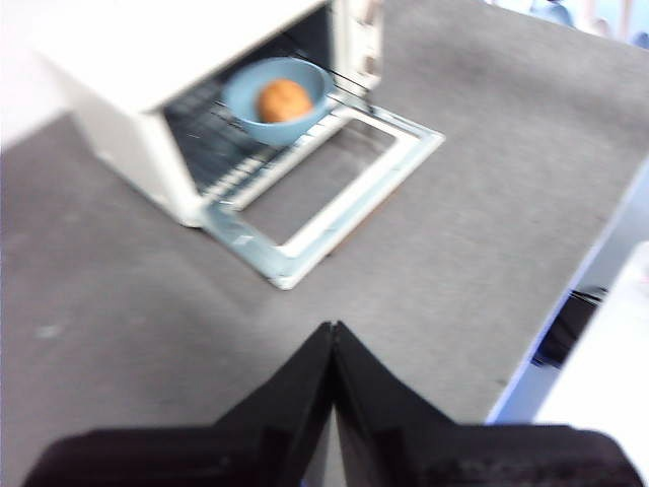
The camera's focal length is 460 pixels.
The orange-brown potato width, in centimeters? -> 6.4
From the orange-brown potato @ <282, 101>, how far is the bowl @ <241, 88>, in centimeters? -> 5.2
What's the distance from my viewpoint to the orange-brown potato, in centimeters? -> 55.7
